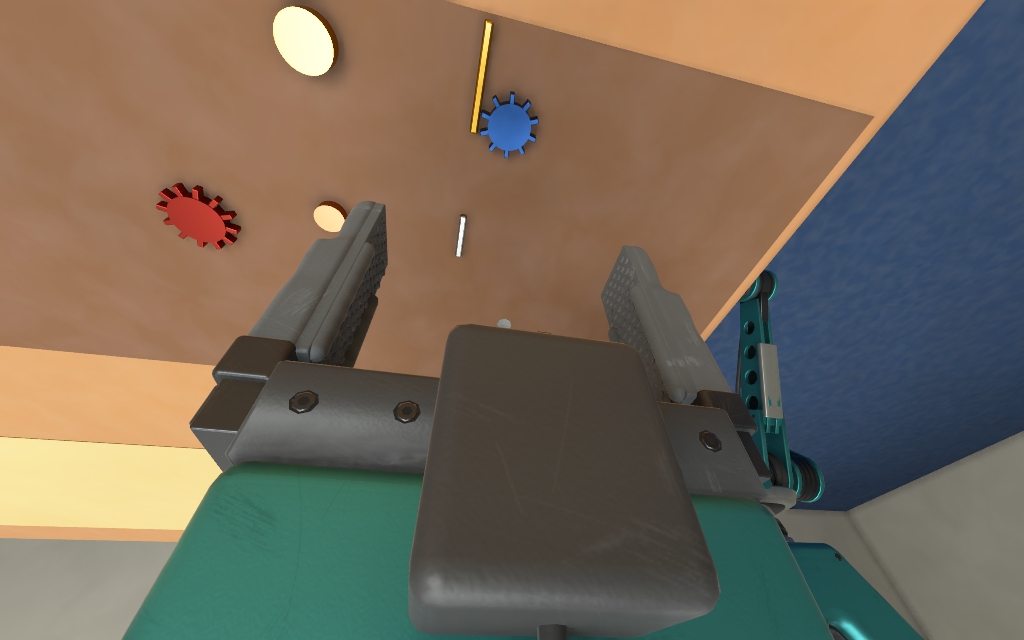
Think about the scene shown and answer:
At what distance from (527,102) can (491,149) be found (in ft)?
0.109

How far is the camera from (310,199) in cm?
25.2

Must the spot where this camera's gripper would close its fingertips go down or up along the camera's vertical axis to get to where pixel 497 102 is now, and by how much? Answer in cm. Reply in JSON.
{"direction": "up", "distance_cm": 9.6}

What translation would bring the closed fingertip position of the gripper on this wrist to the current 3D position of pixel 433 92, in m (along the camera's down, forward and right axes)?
(-0.102, 0.055, -0.041)

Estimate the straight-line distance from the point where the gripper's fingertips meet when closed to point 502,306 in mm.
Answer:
170

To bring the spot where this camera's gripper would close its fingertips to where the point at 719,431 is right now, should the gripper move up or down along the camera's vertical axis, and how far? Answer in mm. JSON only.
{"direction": "down", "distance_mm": 51}

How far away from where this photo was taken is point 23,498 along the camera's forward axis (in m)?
0.554

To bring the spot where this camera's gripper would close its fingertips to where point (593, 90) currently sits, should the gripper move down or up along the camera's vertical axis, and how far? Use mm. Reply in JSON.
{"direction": "up", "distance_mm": 104}

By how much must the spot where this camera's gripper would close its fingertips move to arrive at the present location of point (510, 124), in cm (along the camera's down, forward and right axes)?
(-8.7, 6.2, 0.3)

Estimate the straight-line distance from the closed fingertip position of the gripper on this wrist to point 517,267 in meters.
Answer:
0.142

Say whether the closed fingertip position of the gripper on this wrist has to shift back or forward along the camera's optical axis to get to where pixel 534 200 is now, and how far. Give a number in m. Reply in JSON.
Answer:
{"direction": "forward", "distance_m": 0.103}

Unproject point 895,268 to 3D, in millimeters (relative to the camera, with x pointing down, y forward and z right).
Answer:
(-177, 1273, 1317)

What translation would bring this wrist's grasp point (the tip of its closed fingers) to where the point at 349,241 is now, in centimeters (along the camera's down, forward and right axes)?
(0.3, -3.9, -4.8)

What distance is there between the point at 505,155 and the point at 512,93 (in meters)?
0.034

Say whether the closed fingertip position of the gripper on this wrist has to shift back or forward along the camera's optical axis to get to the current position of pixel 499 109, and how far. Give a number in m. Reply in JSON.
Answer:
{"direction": "forward", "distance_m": 0.056}

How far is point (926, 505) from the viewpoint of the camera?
8.202ft

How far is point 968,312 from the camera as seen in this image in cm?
143.7

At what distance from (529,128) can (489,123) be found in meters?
0.024

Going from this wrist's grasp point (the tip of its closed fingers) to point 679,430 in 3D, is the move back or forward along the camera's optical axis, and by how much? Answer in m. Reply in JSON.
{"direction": "back", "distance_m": 0.079}

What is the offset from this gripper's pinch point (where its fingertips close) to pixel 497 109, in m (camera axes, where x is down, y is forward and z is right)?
(-0.093, 0.056, -0.005)
